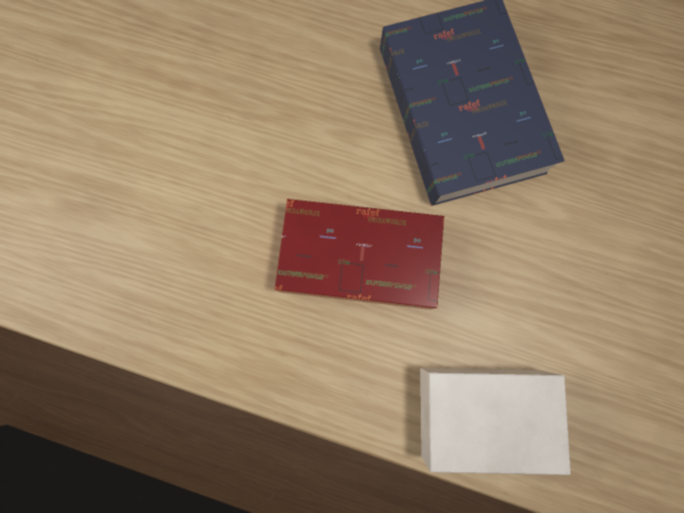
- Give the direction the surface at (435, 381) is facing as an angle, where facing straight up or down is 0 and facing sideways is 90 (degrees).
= 1
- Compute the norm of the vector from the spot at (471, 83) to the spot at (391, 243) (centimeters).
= 16.8
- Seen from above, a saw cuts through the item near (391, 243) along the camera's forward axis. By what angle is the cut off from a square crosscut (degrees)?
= 6
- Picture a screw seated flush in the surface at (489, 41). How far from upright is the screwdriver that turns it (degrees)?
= 0
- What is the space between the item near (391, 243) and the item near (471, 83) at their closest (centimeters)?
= 1.7
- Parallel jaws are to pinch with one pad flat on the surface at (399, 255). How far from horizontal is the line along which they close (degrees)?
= 90
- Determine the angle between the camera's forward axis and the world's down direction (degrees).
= 9
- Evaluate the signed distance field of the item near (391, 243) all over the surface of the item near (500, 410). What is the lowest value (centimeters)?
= 5.2
